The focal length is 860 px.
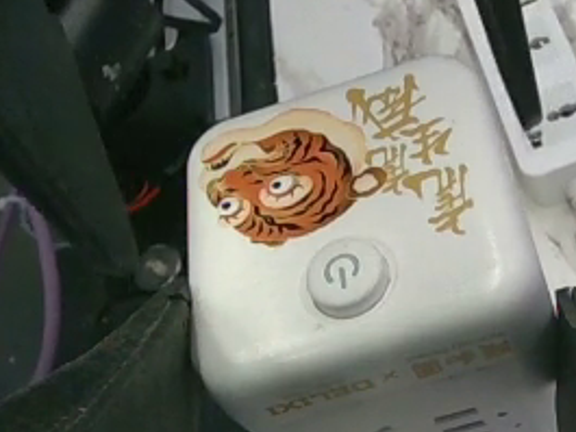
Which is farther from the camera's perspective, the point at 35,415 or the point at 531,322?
the point at 531,322

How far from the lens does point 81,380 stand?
0.350ft

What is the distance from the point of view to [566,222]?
42.6 centimetres

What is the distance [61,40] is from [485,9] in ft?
0.338

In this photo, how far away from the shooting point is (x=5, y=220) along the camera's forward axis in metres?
0.590

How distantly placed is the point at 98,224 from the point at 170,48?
1.372ft

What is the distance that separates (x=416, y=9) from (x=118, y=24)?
190 mm

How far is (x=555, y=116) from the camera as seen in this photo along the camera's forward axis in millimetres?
422

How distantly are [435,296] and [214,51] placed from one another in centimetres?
49.0

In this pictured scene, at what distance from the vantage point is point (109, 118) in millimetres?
480

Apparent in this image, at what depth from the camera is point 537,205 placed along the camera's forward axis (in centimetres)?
43.8

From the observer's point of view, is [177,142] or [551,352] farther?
[177,142]

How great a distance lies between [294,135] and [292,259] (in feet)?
0.083

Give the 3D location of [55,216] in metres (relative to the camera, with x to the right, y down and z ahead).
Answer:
(-0.045, 0.000, 0.180)

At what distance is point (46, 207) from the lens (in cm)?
17.9

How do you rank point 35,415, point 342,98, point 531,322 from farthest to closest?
point 342,98 > point 531,322 > point 35,415

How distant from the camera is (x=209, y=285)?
0.141 metres

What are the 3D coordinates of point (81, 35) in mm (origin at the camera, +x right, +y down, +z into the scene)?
(-101, -90, 444)

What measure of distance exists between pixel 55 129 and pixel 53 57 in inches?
0.85

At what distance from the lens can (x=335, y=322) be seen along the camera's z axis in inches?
5.01

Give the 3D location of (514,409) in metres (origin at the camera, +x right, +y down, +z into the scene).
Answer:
(0.040, 0.034, 0.146)

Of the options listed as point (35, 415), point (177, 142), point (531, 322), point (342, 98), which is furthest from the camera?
point (177, 142)
